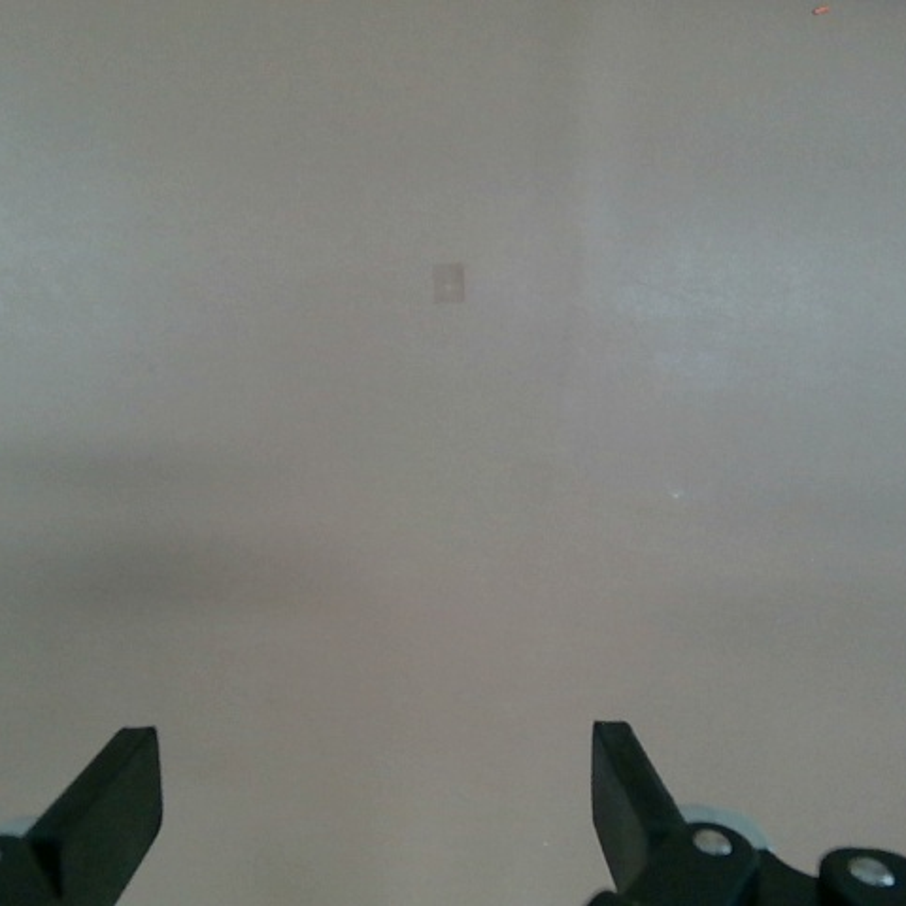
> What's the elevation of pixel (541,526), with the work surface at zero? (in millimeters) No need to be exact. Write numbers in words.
zero millimetres
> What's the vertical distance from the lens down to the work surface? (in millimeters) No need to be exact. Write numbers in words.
five hundred sixty-five millimetres
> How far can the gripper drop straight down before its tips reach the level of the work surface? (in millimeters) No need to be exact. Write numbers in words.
four hundred twelve millimetres
